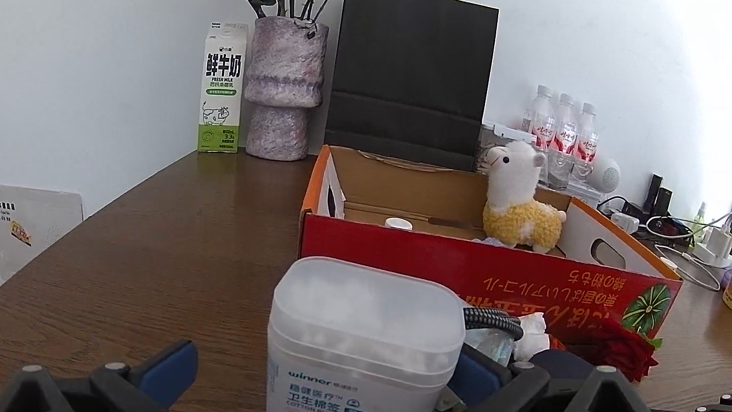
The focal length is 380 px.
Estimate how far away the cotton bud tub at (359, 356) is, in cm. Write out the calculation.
Actual size ~ 5.7 cm
Edges: (267, 349), (456, 366)
Size in the image = sqrt((456 - 267)**2 + (366 - 349)**2) = 190 px
Depth = focal length * actual size / size in the image = 380 * 5.7 / 190 = 11.4 cm
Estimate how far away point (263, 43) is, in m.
0.545
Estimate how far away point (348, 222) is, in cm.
21.8
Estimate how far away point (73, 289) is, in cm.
23.7
